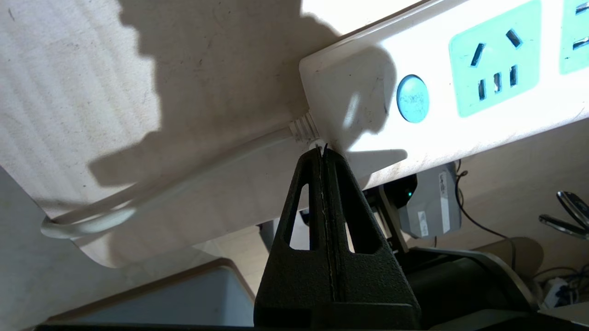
Where, right or left, would the power strip be in a top-bottom flipped copy of the picture? -> Right.
Would the power strip be cut away before the middle if you cropped the photo bit by bit from its left side? -> No.
If this photo were printed as a transparency, would the blue button seen at <412, 93> appear on the right or left when viewed face-down? -> Left.
